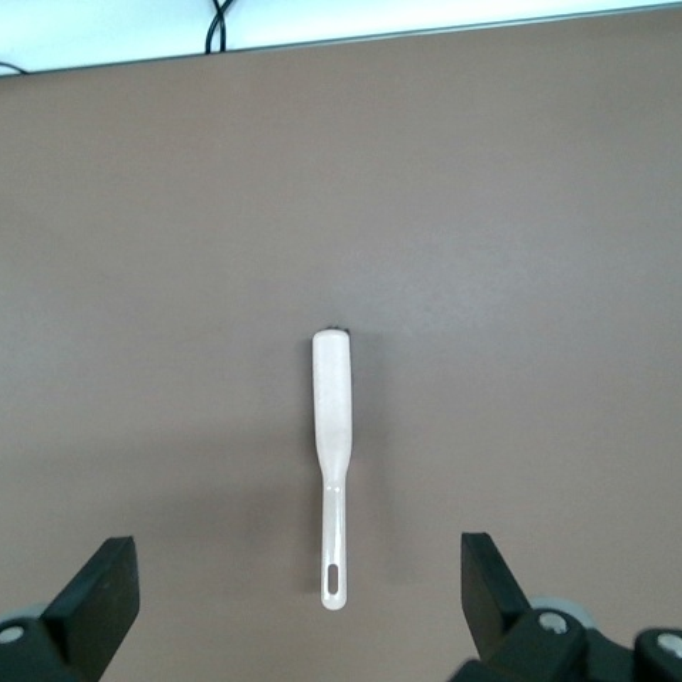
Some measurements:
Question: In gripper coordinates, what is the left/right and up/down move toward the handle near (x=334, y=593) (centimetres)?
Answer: right by 1.3 cm and down by 24.4 cm

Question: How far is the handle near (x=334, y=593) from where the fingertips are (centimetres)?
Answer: 44.9 cm

